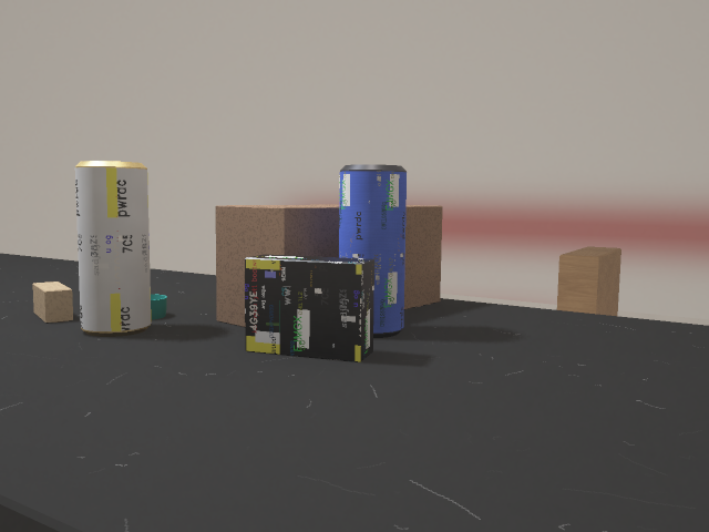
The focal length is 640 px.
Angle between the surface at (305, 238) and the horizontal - 90 degrees
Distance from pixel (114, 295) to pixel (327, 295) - 6.9 in
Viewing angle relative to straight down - 84 degrees
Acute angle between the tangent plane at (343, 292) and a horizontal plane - 90 degrees
